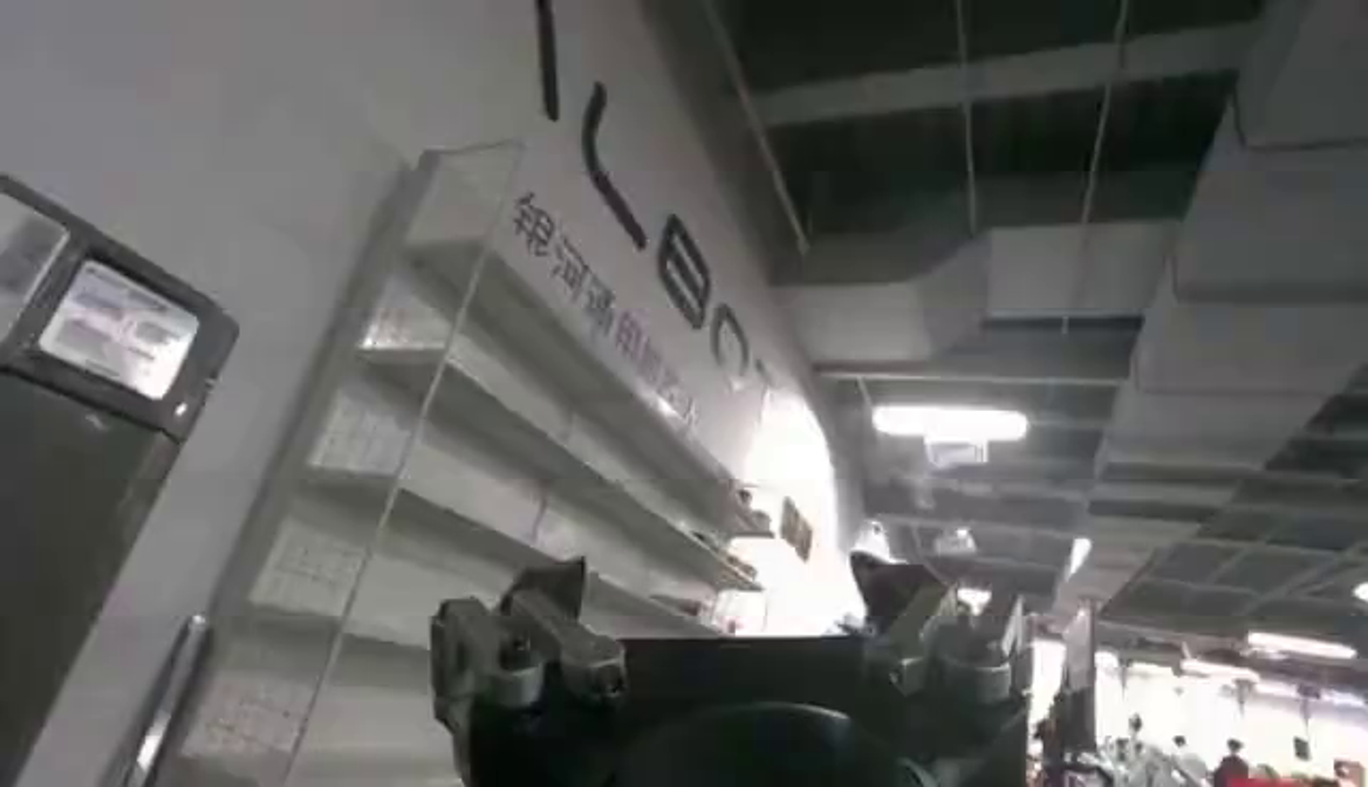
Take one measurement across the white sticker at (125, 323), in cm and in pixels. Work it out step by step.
Physical size: about 8.5 cm
Opposite edges: (99, 376), (143, 288)
Size in the image = sqrt((143 - 99)^2 + (376 - 288)^2) = 98 px
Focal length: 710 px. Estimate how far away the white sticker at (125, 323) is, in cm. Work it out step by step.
Depth = focal length * physical size / size in the image = 710 * 8.5 / 98 = 61.6 cm
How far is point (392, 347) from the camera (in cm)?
199.8
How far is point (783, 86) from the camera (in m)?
4.281
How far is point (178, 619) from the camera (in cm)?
156.4
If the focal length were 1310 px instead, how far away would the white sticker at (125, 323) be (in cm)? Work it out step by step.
Depth = focal length * physical size / size in the image = 1310 * 8.5 / 98 = 113.6 cm
